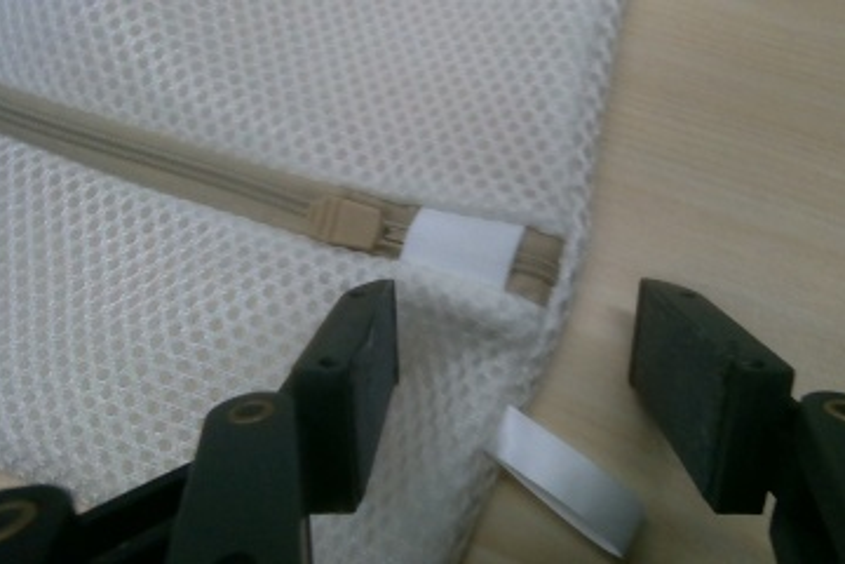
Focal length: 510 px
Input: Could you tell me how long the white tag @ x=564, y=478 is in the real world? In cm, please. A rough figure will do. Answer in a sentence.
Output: At full length, the white tag @ x=564, y=478 measures close to 3 cm.
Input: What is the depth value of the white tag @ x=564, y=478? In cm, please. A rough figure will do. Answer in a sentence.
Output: The white tag @ x=564, y=478 sits 9 cm from the camera.
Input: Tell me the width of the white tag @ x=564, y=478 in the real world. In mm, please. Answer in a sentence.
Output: To fit around the white tag @ x=564, y=478, the fingers should spread 11 mm.
